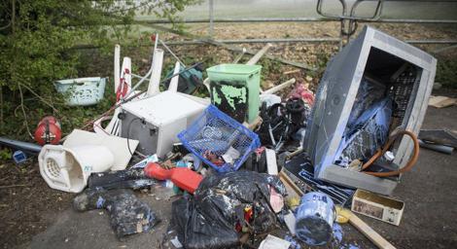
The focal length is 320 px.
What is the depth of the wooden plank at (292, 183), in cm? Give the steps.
Edges: (279, 172), (302, 195)
Real size ≈ 31.9 cm
Size in the image = sqrt((302 - 279)^2 + (195 - 172)^2) = 33 px
Depth = focal length * real size / size in the image = 320 * 31.9 / 33 = 309.3 cm
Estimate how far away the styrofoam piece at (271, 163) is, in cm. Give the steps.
Edges: (271, 149), (273, 175)
Real size ≈ 26.8 cm
Size in the image = sqrt((273 - 271)^2 + (175 - 149)^2) = 26 px
Depth = focal length * real size / size in the image = 320 * 26.8 / 26 = 329.8 cm
